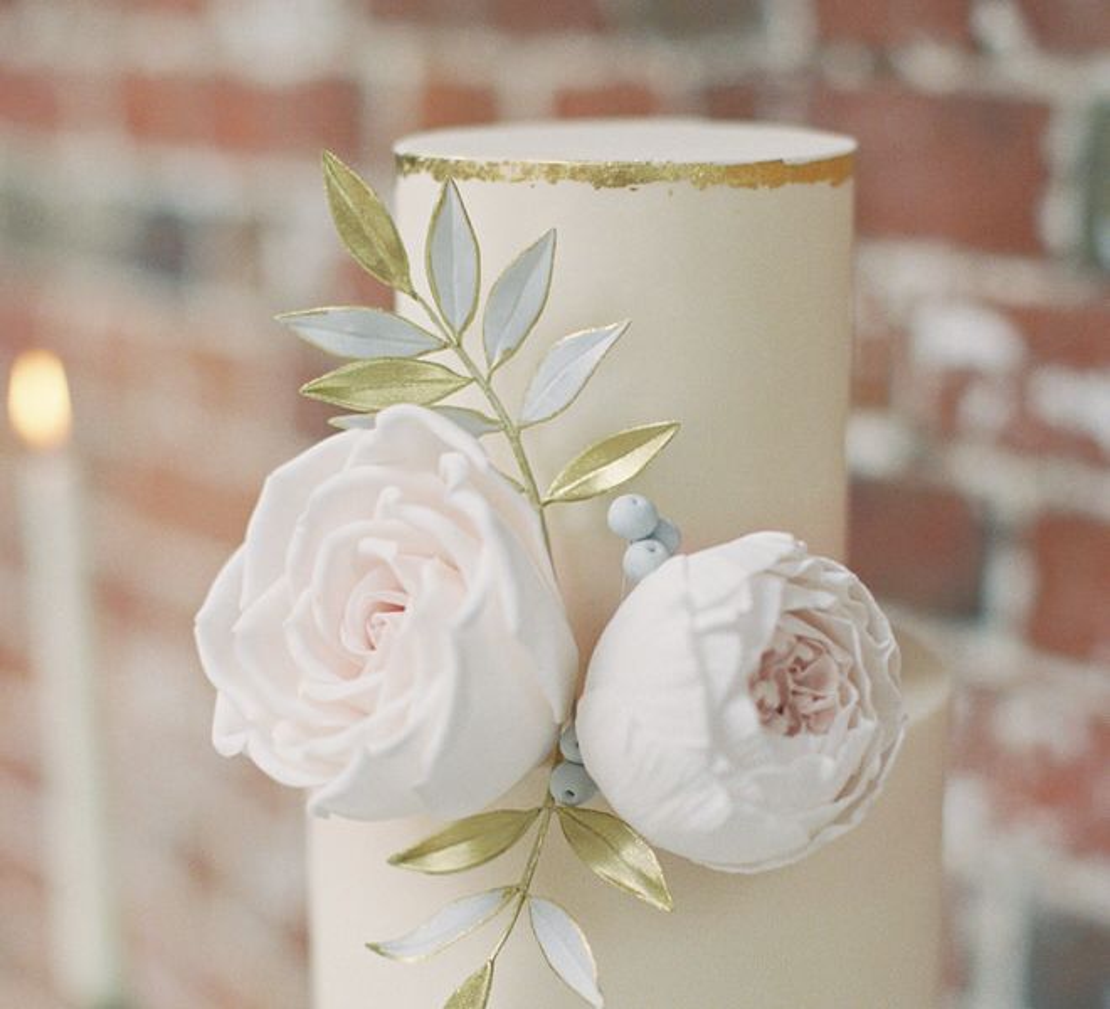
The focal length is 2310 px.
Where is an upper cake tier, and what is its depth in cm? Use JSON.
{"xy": [690, 311], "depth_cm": 68.4}
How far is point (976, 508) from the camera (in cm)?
91.1
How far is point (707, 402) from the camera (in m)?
0.692
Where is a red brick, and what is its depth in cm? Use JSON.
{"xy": [944, 163], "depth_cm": 88.4}
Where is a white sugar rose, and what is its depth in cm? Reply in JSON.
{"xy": [389, 626], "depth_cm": 65.1}
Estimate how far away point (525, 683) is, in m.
0.652
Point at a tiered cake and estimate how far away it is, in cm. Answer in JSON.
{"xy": [725, 478], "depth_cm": 69.9}
